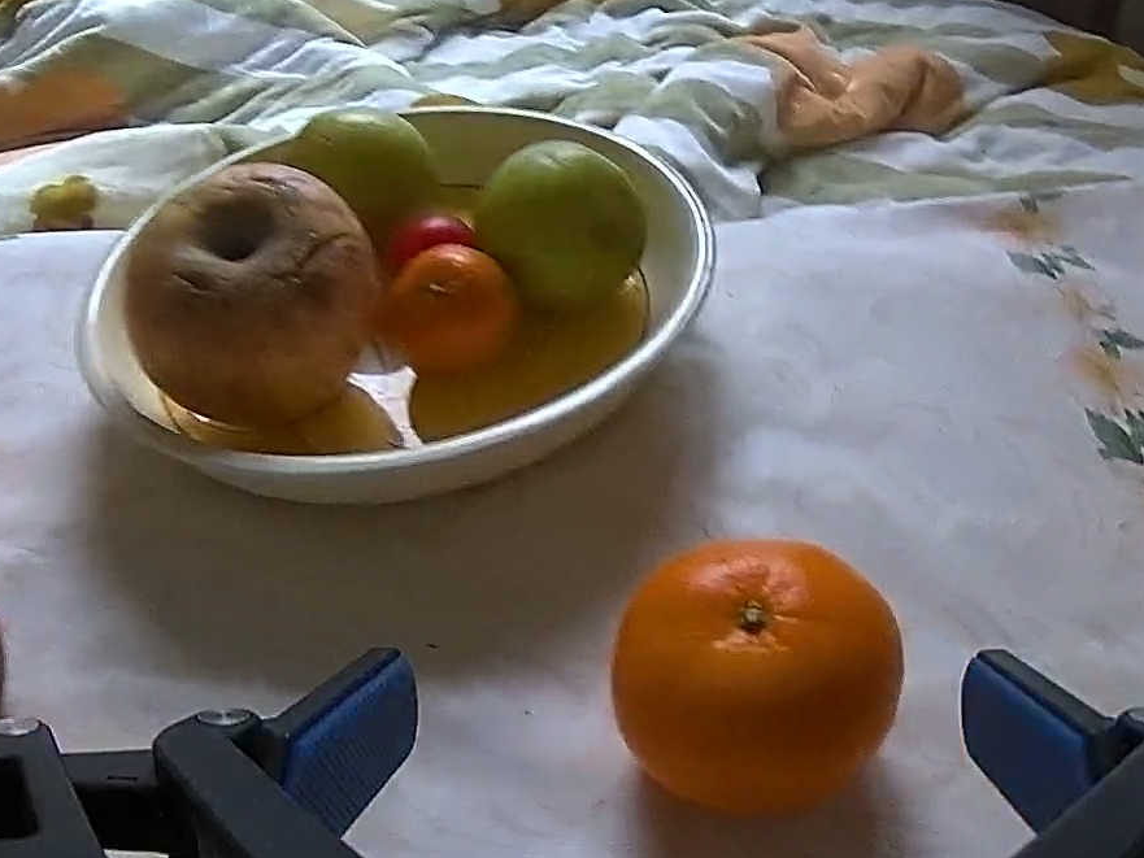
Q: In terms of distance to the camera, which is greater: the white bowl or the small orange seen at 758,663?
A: the white bowl
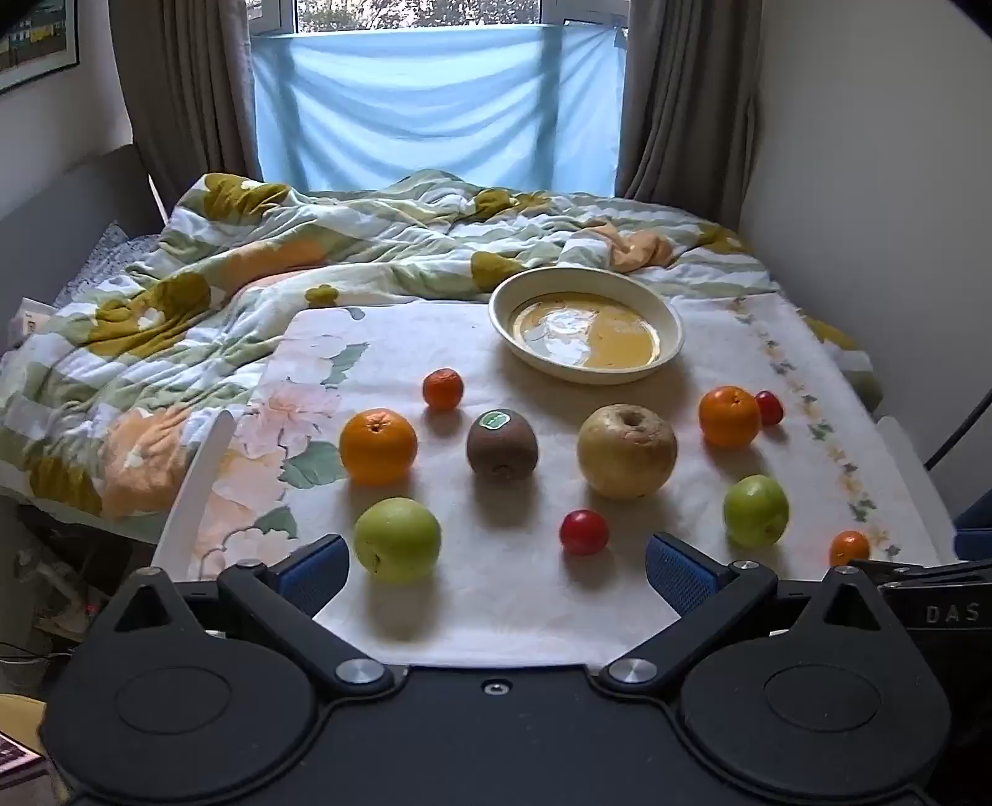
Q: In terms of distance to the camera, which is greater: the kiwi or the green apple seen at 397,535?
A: the kiwi
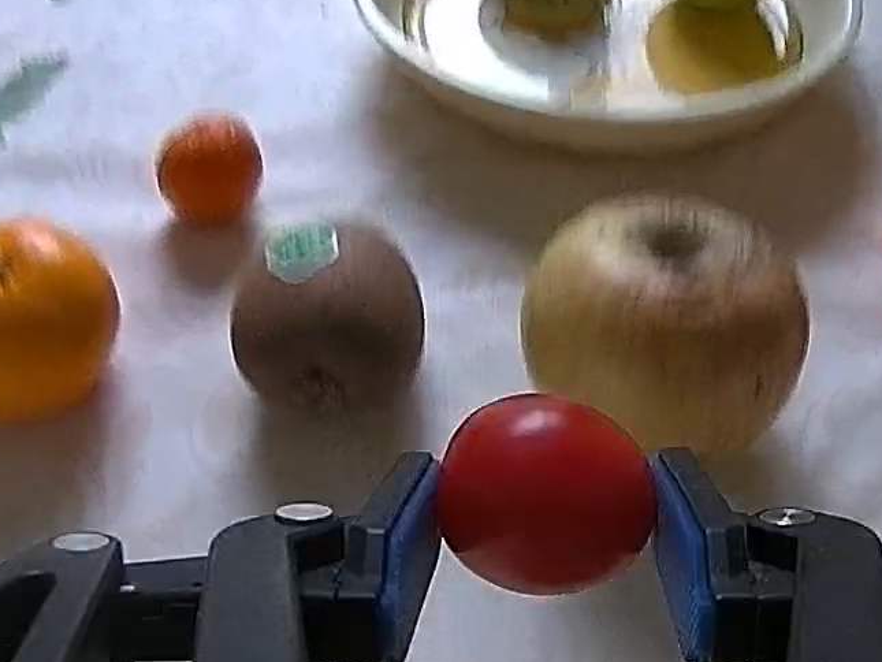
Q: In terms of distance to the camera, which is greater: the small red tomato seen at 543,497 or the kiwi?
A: the kiwi
